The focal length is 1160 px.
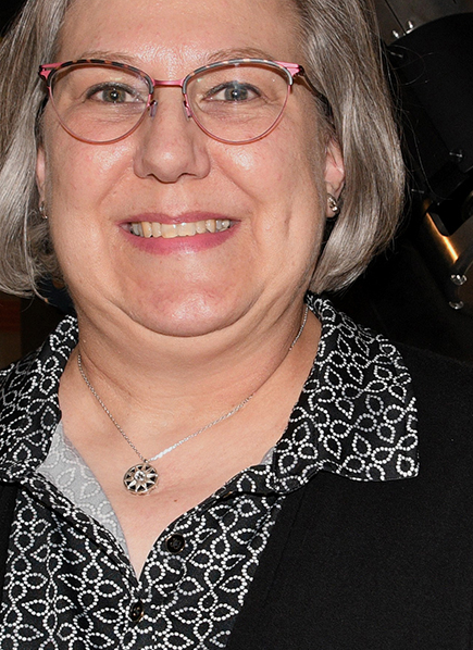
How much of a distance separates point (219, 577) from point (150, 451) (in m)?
0.19

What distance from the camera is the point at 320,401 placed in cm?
113

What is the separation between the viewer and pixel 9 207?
1.33m

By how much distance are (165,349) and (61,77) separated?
297 millimetres

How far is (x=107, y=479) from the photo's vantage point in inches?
45.6

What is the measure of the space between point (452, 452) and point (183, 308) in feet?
0.93

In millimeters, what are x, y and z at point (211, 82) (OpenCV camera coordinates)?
(-24, -231, 1090)

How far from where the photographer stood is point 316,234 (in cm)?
115

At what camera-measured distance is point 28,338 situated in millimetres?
1790

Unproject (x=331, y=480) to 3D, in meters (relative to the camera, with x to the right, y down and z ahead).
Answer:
(0.09, 0.14, 1.07)

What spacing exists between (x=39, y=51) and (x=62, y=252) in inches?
9.9

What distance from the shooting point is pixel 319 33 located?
1202 millimetres

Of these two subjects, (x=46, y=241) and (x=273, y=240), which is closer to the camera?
(x=273, y=240)

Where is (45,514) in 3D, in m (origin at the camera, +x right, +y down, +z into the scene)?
(-0.19, 0.18, 1.12)

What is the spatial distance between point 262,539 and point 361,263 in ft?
1.26

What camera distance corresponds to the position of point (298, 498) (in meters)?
1.06

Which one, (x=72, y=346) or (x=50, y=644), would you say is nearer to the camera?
(x=50, y=644)

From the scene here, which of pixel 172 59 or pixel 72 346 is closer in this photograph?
pixel 172 59

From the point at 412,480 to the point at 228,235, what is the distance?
0.28 meters

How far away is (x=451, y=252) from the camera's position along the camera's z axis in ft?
3.95

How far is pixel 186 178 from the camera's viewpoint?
1.07 metres
